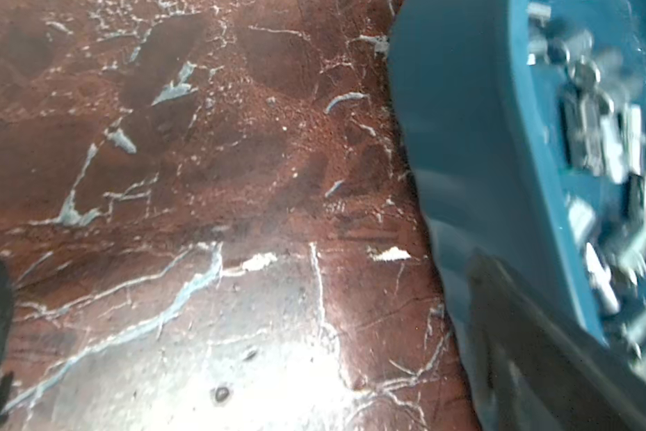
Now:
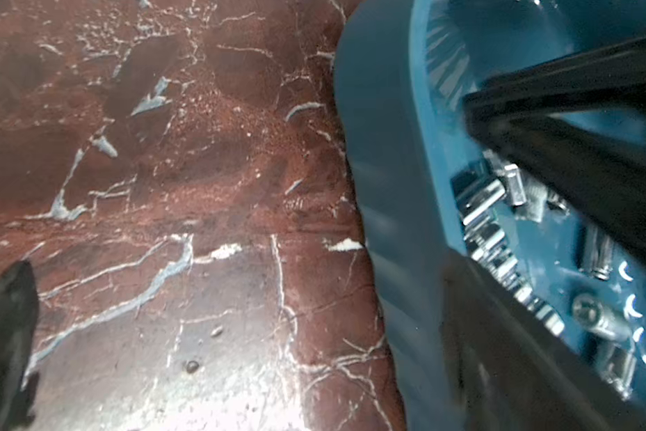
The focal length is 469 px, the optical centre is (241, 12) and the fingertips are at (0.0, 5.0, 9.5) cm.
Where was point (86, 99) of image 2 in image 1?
[100, 86]
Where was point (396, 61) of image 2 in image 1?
[487, 34]
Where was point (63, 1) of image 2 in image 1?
out of view
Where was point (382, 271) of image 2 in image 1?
[448, 281]
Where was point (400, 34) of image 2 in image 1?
[494, 3]
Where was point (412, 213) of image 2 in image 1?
[493, 214]
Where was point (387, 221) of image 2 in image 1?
[441, 225]
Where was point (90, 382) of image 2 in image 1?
[106, 414]
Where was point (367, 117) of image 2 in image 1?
[428, 105]
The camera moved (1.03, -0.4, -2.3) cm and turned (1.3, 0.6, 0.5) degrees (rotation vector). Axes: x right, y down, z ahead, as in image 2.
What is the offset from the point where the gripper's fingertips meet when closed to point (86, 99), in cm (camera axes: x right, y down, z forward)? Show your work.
Match in image 1: (100, 86)
Lens distortion: small
Corrected for the turn = (100, 86) rotated by (-1.3, -0.6, -0.5) degrees = (95, 98)
Shift in x = 95 - 86 = 9 px, too small to triangulate
Depth ~ 15.9 cm
Right of the camera ~ -5.3 cm
Down from the camera ~ 2.8 cm
Offset = (right, down, depth) - fingertips = (-5.3, 2.8, 15.9) - (0.0, 5.0, 9.5) = (-5.3, -2.2, 6.4) cm
Between the fingers? no
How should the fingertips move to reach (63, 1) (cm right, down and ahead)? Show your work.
Match in image 1: out of view, so can't triangulate
Depth ~ 16.2 cm
Right of the camera = (x - centre x) * depth / focal length = (63 - 241) * 16.2 / 469 = -6.1 cm
Down from the camera = (y - centre y) * depth / focal length = (1 - 12) * 16.2 / 469 = -0.4 cm
Offset = (right, down, depth) - fingertips = (-6.1, -0.4, 16.2) - (0.0, 5.0, 9.5) = (-6.1, -5.4, 6.7) cm
Between the fingers? no
